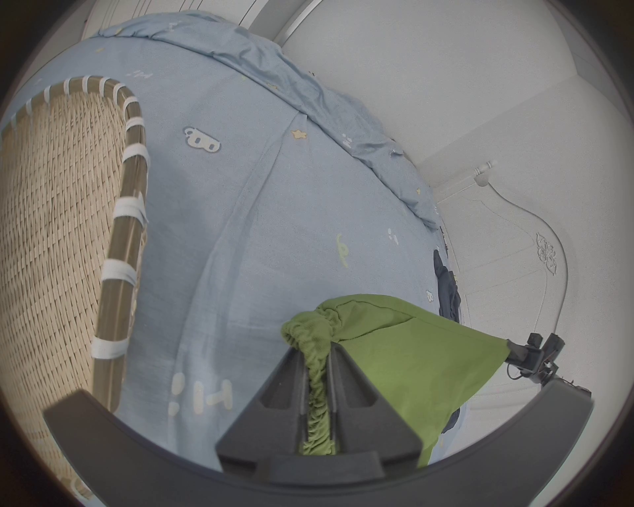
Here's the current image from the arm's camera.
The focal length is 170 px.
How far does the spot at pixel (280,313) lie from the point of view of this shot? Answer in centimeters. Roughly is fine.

Its depth is about 15 cm.

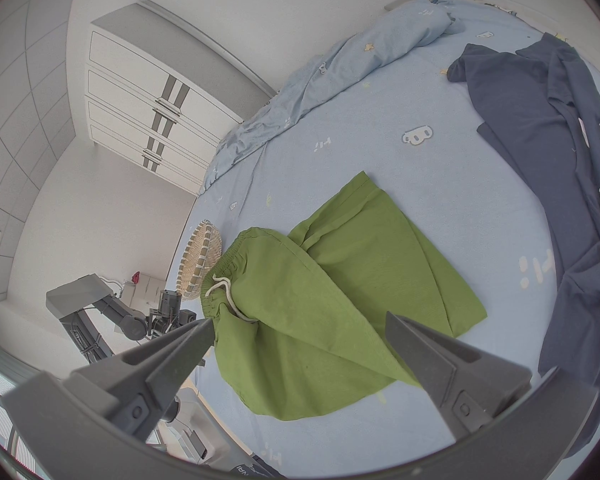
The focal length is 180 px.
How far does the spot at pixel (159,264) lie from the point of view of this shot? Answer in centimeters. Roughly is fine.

Its depth is about 258 cm.

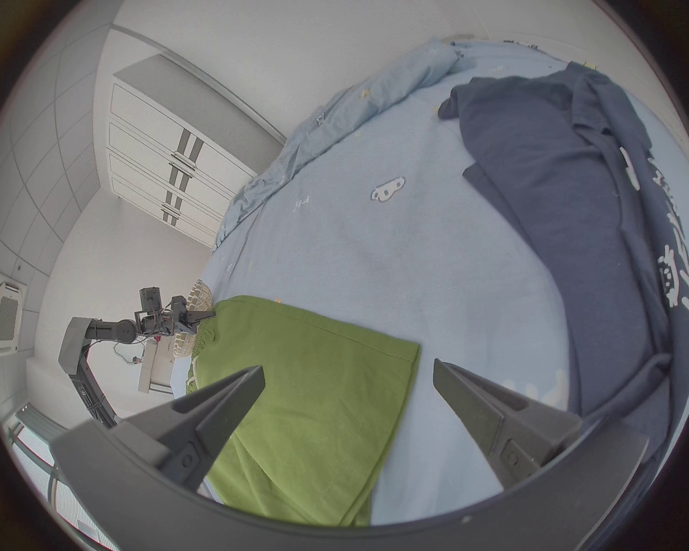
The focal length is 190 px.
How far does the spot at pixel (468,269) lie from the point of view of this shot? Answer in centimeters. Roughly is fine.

Its depth is about 13 cm.

